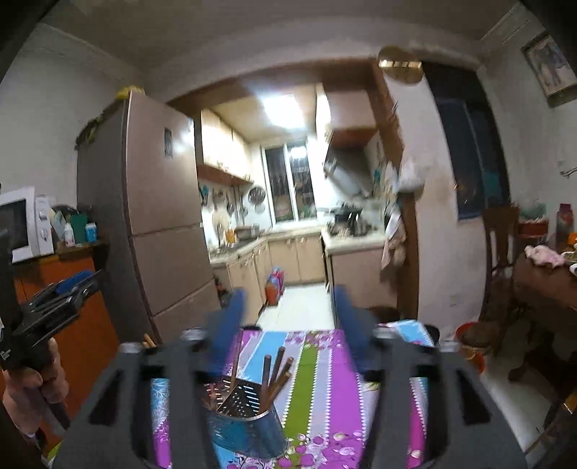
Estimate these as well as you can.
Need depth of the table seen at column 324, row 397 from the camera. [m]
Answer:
0.357m
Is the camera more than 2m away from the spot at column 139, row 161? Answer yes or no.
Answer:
No
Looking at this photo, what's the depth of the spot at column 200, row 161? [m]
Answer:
1.775m
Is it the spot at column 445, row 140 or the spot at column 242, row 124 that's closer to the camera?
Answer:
The spot at column 445, row 140
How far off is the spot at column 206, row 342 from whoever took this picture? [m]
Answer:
0.079m
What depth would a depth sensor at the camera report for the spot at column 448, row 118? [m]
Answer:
1.156m
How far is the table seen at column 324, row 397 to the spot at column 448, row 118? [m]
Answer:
1.830m
